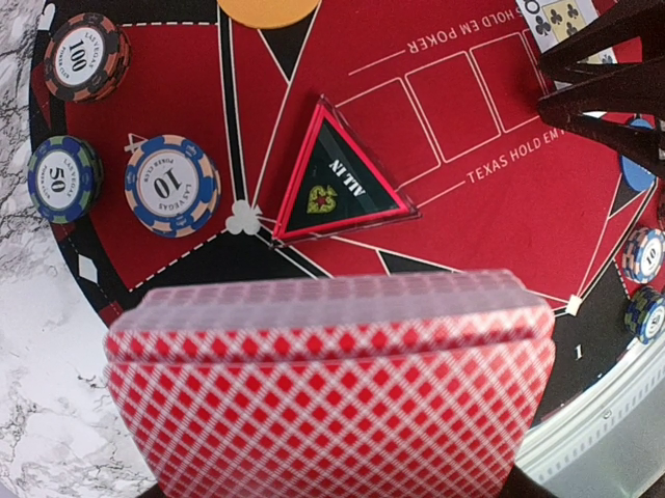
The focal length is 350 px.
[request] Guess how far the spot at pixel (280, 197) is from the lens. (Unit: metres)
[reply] 0.151 m
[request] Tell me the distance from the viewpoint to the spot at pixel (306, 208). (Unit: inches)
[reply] 5.9 in
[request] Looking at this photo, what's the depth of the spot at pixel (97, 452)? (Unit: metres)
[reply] 0.186 m
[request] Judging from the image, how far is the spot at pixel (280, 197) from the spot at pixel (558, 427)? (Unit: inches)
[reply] 11.5 in
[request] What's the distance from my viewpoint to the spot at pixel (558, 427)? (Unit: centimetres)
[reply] 24.0 cm
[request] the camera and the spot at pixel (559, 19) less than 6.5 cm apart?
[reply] no
